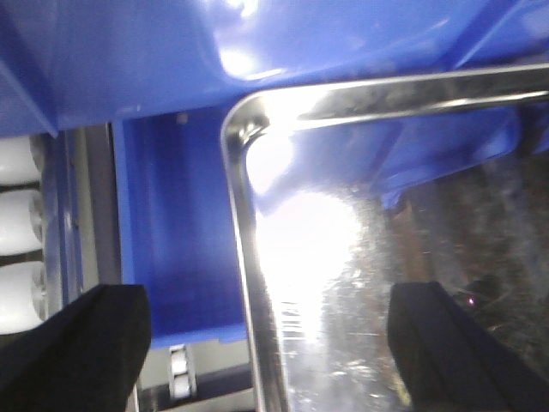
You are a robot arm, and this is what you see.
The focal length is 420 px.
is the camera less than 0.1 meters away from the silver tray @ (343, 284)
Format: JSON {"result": false}
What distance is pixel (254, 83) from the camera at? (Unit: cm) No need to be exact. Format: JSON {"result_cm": 22}
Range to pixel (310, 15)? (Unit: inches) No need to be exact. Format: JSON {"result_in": 8}
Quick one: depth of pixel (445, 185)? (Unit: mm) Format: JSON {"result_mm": 261}
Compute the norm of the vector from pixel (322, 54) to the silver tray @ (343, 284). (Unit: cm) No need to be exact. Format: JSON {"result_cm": 12}
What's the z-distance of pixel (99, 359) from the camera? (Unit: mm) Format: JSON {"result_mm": 88}
